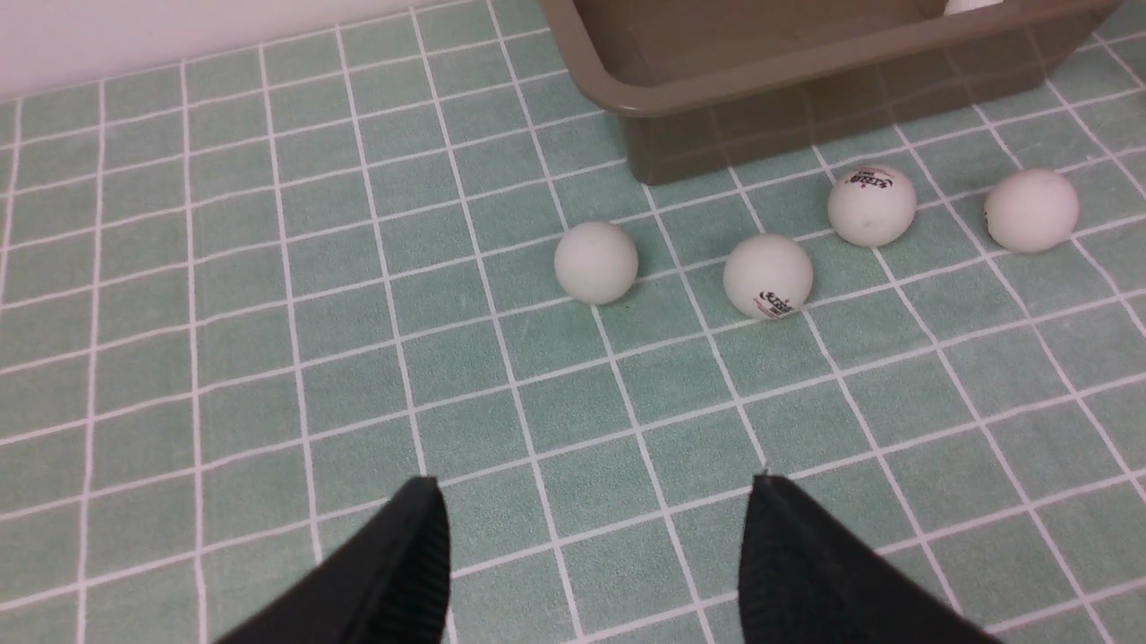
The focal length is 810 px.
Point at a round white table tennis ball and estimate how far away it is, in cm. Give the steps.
Position in the image: (770, 262)
Endpoints: (723, 276), (812, 276)
Span in pixels = 812 - 723 = 89 px
True span ~ 3.9 cm
Depth = focal length * true span / span in pixels = 810 * 3.9 / 89 = 35.5 cm
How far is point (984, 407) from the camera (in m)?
0.361
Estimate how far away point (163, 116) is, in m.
0.479
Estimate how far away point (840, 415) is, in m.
0.361
